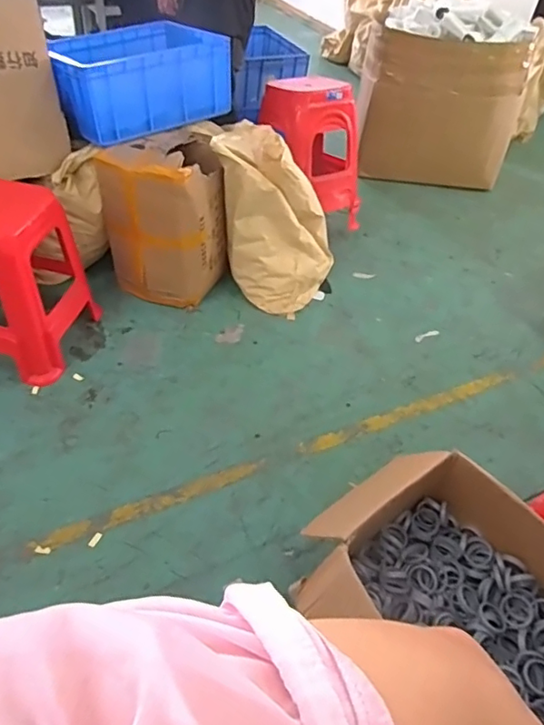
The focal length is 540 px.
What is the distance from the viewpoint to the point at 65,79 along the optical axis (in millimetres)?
1534

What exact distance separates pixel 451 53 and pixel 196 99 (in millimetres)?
1163

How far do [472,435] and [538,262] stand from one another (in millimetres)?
1043

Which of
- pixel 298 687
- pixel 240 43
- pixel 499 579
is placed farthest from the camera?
pixel 240 43

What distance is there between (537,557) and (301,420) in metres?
0.670

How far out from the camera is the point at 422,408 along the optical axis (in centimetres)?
166.3

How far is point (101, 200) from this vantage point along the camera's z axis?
1.686m

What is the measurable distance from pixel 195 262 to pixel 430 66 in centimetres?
136.5

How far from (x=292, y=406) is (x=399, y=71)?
1.596m

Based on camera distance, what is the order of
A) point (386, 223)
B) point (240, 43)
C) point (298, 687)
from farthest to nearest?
point (386, 223) > point (240, 43) > point (298, 687)

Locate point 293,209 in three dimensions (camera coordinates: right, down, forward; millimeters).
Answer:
(72, -520, 1818)

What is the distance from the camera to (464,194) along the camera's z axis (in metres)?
2.586

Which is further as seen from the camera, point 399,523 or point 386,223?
point 386,223

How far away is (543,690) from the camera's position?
3.306 feet

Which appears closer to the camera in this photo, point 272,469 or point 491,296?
point 272,469

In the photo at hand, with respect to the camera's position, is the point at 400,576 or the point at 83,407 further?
the point at 83,407

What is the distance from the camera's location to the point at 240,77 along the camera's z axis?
2390 mm

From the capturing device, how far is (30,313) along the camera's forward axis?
1.458 metres

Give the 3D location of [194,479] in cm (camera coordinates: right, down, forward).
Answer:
(-20.6, 30.8, 143.6)

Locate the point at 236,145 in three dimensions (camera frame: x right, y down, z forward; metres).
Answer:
(-0.111, -0.676, 1.658)

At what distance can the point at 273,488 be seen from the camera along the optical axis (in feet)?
4.658

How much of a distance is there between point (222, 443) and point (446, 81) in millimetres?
1828

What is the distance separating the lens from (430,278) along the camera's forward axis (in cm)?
210.6
